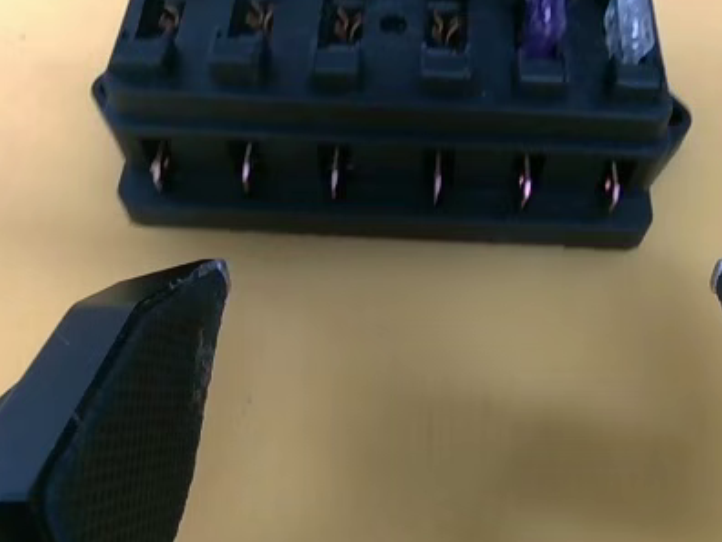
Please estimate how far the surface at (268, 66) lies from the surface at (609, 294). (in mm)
67
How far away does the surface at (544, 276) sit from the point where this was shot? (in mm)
122
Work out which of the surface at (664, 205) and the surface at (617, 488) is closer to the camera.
surface at (617, 488)
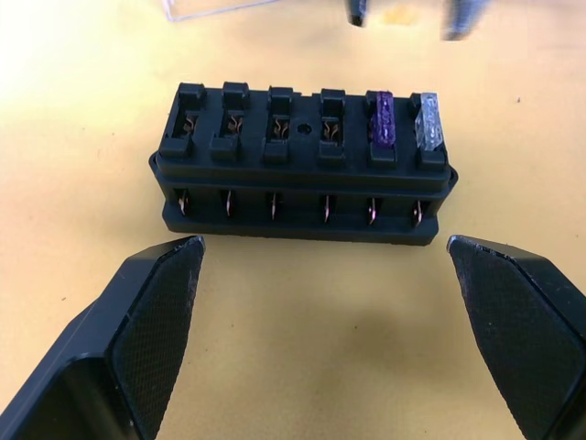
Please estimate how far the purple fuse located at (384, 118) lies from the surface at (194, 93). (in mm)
61
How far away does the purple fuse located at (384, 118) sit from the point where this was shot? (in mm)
108
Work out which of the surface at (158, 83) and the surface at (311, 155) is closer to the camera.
surface at (311, 155)
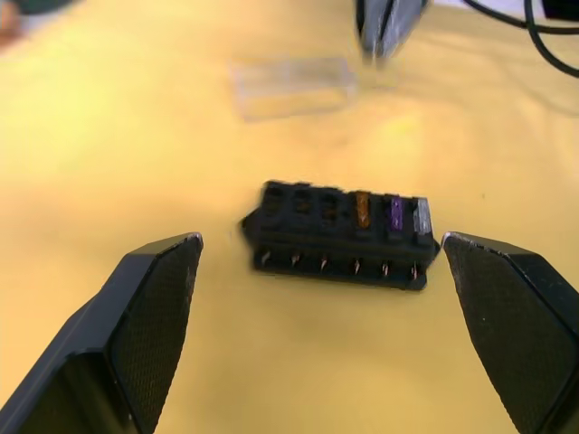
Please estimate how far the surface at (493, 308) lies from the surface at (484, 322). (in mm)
6
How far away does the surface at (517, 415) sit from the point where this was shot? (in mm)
70
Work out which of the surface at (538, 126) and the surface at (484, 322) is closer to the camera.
surface at (484, 322)
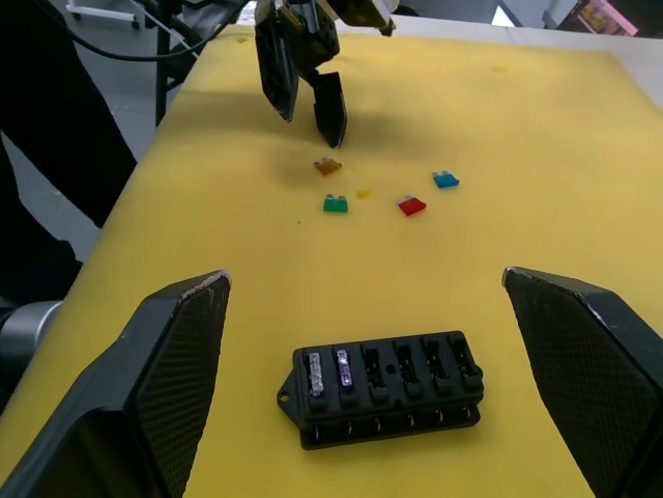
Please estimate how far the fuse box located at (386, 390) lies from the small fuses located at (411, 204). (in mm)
166
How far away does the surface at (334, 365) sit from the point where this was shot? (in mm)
207
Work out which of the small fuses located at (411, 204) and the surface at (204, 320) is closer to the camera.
surface at (204, 320)
